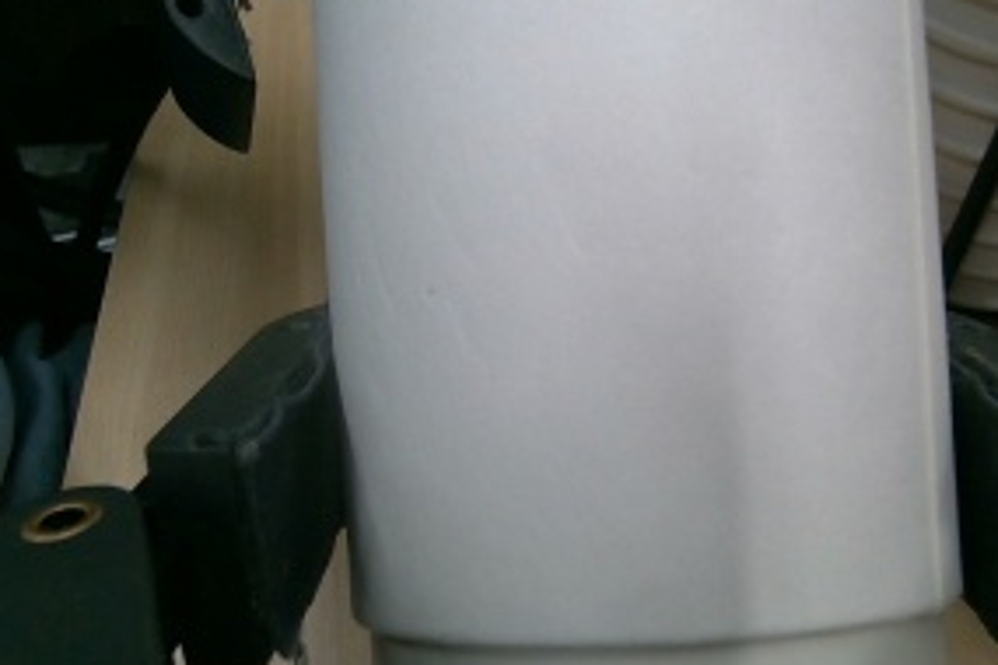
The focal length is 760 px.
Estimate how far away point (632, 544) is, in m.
0.065
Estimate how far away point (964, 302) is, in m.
0.240
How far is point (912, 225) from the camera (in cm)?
7.3
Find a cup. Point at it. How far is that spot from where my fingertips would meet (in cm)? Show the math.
Where the fingertips would meet: at (615, 355), depth ≈ 11.2 cm
Cup: at (639, 274), depth ≈ 6.5 cm
Ahead = object depth − fingertip depth = 6.5 − 11.2 = -4.7 cm
Right of the fingertips ≈ -0.2 cm
Down from the fingertips ≈ -1.0 cm
Straight-line distance = √(ahead² + right² + down²) = √((-4.7)² + (-0.2)² + (-1.0)²) = 4.8 cm
